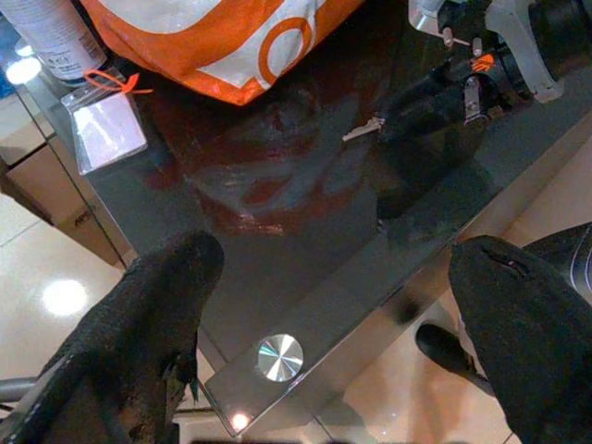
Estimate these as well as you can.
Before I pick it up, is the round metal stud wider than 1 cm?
yes

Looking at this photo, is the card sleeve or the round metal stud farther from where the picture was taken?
the card sleeve

